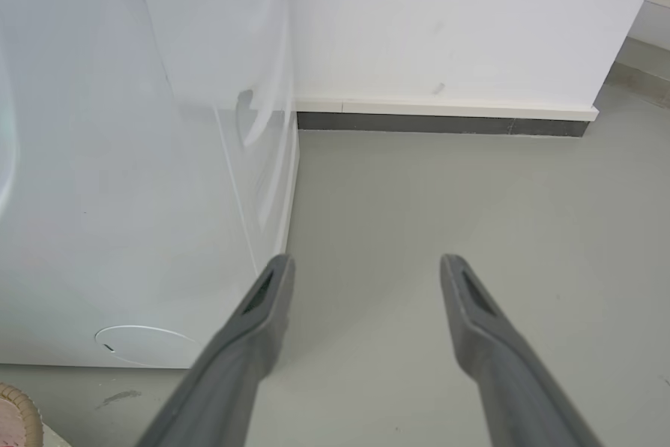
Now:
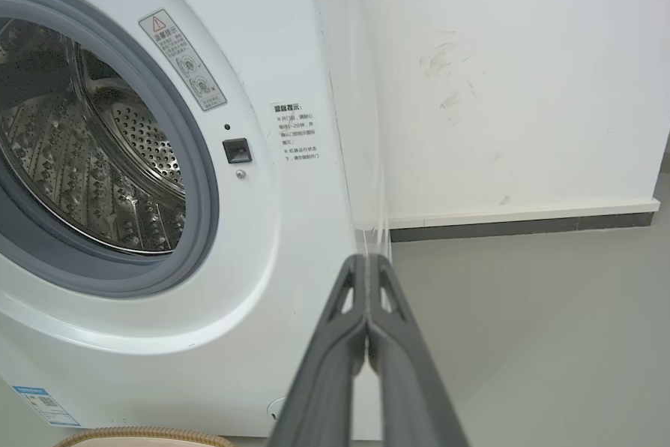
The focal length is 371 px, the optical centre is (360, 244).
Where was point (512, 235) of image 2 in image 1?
[439, 133]
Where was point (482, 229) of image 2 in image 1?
[407, 123]
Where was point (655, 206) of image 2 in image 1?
[592, 115]
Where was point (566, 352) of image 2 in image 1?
[479, 271]
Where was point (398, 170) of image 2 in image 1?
[310, 29]
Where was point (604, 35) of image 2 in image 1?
out of view
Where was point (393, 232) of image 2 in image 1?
[301, 115]
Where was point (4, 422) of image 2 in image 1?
out of view
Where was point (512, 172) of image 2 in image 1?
[451, 53]
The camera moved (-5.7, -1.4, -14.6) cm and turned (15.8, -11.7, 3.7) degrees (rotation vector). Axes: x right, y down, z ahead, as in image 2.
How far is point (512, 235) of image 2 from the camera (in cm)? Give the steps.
Match in image 1: (439, 133)
Lens distortion: small
Corrected for the turn = (439, 133) rotated by (-15.8, 11.7, -3.7) degrees = (513, 228)
Shift in y = 228 - 235 = -7 px, too small to triangulate
Estimated depth ≈ 100.5 cm
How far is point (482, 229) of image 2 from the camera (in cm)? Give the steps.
Match in image 1: (407, 123)
Lens distortion: small
Corrected for the turn = (407, 123) rotated by (-15.8, 11.7, -3.7) degrees = (478, 222)
Shift in y = 222 - 229 = -7 px, too small to triangulate
Estimated depth ≈ 101.2 cm
